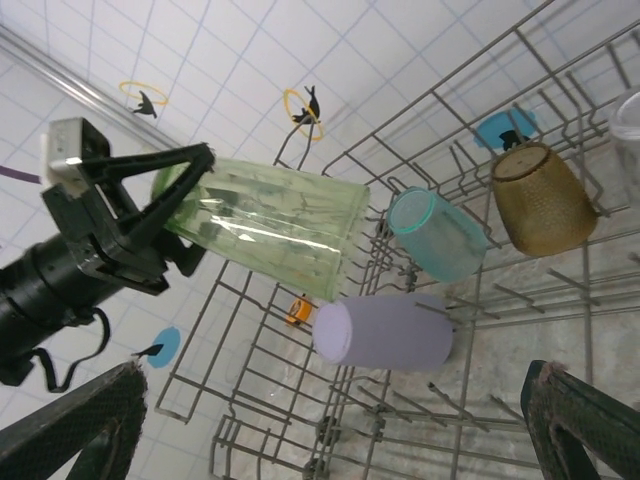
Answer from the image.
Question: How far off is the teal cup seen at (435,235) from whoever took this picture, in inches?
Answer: Around 15.2in.

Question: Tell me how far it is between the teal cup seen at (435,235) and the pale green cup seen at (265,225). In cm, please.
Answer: I'd say 21.0cm.

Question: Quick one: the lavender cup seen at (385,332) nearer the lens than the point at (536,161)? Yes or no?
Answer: No

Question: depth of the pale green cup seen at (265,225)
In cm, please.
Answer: Its depth is about 23.4cm.

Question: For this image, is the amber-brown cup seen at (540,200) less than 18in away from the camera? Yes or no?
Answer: Yes

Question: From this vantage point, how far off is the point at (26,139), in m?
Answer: 0.734m, roughly.

